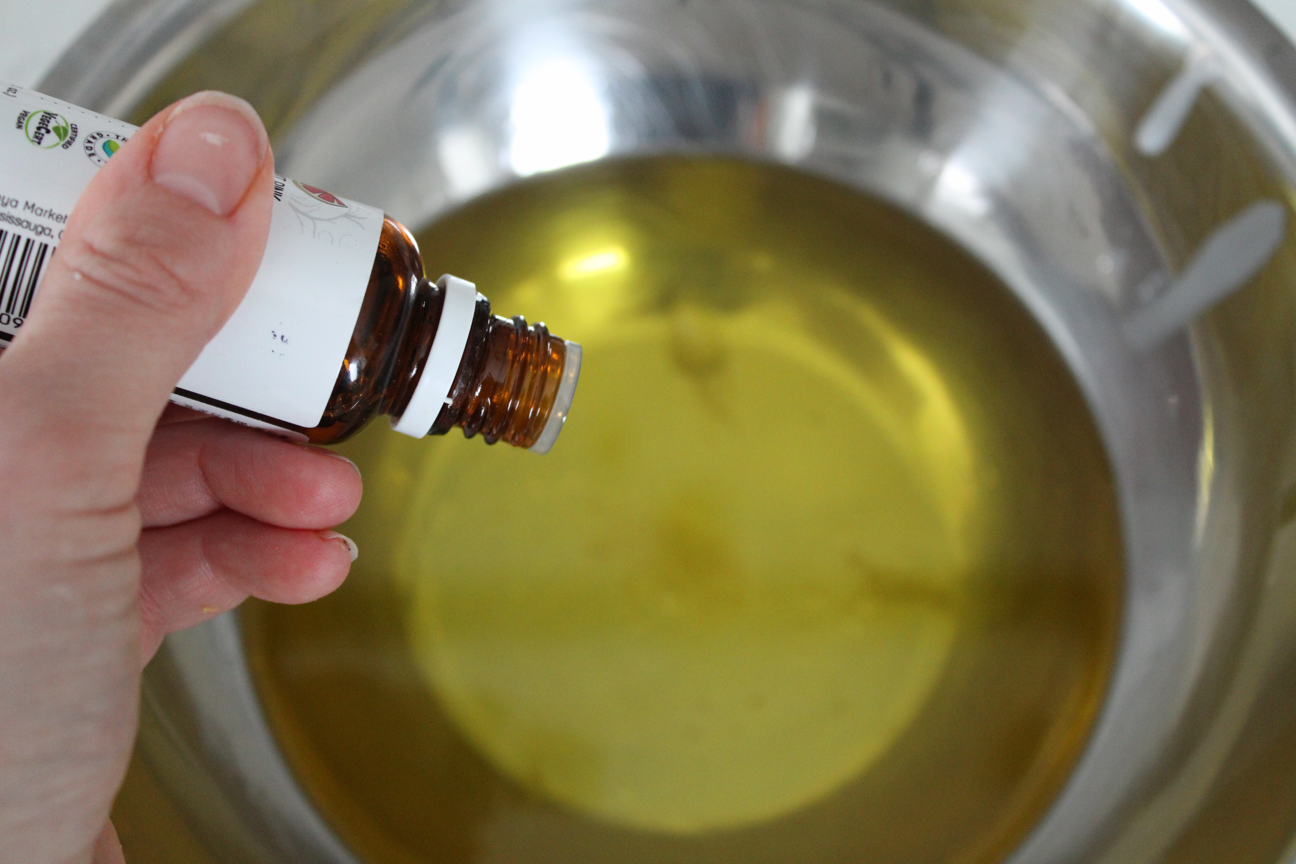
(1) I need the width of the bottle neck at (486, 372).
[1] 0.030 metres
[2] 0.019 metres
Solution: 2
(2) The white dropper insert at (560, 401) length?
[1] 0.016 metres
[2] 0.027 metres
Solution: 1
